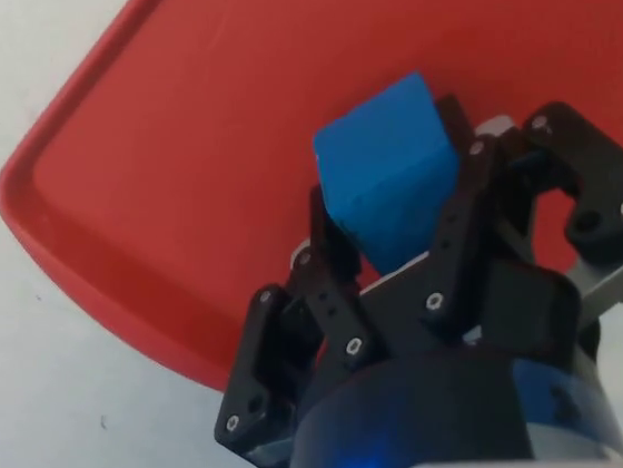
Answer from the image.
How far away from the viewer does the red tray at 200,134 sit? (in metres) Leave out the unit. 0.322
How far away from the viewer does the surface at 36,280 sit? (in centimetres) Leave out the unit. 38.6
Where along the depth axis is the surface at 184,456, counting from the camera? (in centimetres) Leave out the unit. 49.6
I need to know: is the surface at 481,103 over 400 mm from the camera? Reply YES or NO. NO.
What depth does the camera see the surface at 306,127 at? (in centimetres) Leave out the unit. 31.9
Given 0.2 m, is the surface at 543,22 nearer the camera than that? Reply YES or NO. NO.
